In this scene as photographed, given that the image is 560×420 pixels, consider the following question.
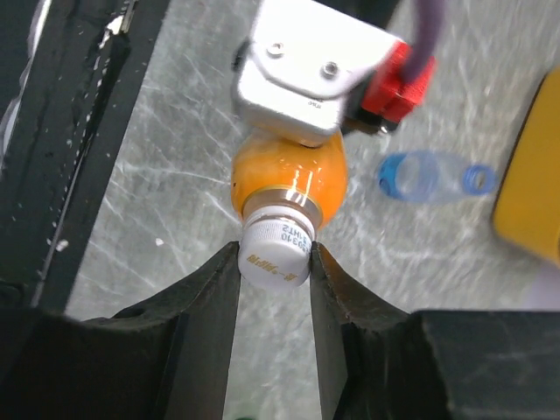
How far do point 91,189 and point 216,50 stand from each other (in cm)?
20.9

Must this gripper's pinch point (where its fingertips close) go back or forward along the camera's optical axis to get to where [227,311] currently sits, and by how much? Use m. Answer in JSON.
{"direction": "back", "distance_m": 0.033}

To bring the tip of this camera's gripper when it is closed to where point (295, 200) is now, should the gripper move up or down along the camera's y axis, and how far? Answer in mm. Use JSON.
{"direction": "up", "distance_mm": 21}

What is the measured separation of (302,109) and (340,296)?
0.069 metres

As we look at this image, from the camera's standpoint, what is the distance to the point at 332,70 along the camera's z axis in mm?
121

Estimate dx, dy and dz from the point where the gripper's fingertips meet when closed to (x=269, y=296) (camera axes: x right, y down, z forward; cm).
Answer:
(-1.7, 10.2, 32.1)

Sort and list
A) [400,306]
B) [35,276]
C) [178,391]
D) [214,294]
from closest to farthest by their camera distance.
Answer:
[178,391] → [214,294] → [35,276] → [400,306]

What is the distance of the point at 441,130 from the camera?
493 millimetres

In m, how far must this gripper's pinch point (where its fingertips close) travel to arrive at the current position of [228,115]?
0.290

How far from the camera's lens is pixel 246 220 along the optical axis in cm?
14.4

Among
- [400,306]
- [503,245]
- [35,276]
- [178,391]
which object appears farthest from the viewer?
[503,245]

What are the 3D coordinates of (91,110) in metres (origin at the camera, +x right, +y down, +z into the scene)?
(-0.206, -0.103, 0.361)

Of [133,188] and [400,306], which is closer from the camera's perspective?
[133,188]

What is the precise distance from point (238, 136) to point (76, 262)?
236 mm

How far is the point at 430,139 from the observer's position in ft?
1.608

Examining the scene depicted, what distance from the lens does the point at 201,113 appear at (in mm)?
393

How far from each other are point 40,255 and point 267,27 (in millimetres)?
387

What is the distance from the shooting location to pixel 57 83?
0.345 metres

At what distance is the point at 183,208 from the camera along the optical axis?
41.1cm

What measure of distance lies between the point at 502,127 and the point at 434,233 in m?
0.193

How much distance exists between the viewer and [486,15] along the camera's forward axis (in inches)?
18.61

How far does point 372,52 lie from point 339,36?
1.3 centimetres

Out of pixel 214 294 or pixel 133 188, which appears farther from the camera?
pixel 133 188

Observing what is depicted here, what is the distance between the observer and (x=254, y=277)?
0.464 ft

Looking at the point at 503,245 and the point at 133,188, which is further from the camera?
the point at 503,245

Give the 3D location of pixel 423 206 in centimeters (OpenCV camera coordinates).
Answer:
(20.5, -0.3, 51.3)

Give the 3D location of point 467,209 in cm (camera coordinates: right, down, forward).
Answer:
(28.5, 0.2, 53.8)
